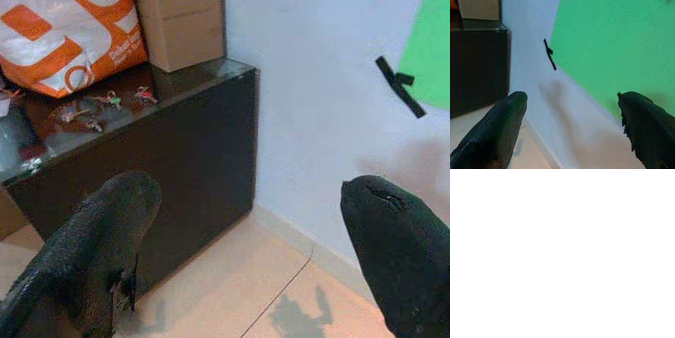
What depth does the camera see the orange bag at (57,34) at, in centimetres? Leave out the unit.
59.1

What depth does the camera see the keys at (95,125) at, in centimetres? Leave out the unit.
56.0

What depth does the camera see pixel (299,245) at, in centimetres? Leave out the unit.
95.1

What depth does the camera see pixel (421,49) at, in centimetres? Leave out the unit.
46.9

